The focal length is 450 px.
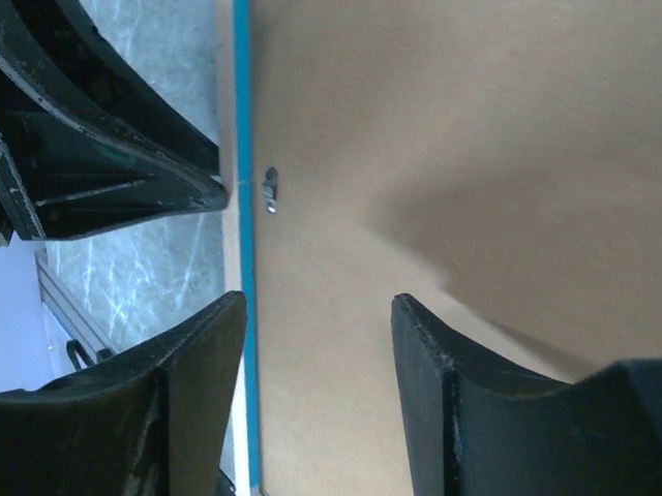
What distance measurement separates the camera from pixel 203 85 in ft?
0.819

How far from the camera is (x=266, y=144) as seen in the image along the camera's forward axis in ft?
0.687

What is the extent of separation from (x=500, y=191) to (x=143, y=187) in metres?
0.154

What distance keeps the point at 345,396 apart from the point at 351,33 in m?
0.158

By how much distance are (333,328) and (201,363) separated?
0.374 feet

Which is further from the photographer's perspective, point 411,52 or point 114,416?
point 411,52

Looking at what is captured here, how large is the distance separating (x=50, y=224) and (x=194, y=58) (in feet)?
0.395

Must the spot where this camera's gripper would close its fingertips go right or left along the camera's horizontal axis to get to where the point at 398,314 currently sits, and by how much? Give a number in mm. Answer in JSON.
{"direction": "right", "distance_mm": 23}

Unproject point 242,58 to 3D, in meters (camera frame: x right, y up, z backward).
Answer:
(-0.040, 0.086, -0.202)

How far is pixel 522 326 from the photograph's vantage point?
145 mm

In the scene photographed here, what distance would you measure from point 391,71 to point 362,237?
2.49 inches

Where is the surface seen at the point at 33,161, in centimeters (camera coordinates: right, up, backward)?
(-11.7, 3.4, -17.6)

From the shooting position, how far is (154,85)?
285 mm

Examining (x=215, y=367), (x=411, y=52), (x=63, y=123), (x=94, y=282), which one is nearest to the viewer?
(x=215, y=367)

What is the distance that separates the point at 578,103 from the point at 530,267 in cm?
4.9

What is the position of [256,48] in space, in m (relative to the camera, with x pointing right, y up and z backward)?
(-0.033, 0.089, -0.199)

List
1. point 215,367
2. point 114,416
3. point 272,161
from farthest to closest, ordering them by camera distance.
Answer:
point 272,161, point 215,367, point 114,416

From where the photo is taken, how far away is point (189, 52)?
9.90 inches

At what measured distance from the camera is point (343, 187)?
18.3 centimetres

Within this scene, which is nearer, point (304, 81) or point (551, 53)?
point (551, 53)

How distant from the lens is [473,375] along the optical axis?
0.077 m

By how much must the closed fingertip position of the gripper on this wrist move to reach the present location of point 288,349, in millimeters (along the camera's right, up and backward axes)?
(-18, -35, -87)

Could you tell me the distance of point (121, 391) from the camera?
0.068 m

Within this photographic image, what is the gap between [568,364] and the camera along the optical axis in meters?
0.137

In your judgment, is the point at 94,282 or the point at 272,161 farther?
the point at 94,282

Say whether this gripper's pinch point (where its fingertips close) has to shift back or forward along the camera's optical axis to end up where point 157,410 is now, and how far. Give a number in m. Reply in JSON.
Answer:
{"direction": "back", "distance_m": 0.075}

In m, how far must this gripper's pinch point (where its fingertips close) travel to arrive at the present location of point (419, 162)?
0.060
